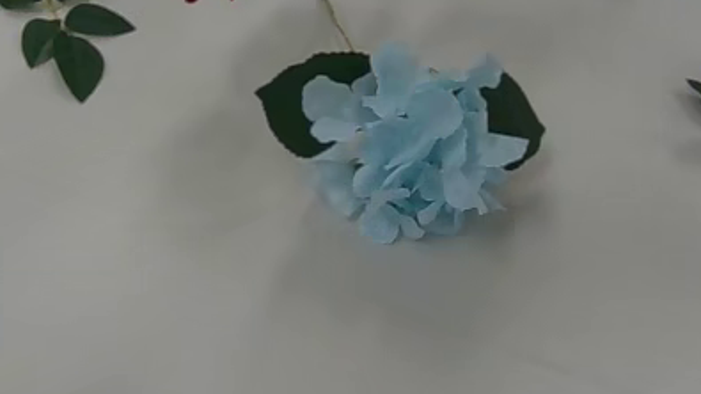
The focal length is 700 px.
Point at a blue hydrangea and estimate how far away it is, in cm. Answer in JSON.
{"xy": [403, 148], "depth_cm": 43.1}
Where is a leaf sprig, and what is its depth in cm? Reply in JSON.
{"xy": [80, 64], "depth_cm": 56.6}
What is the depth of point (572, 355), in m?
0.458
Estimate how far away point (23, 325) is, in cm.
43.0
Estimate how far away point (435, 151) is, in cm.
43.7
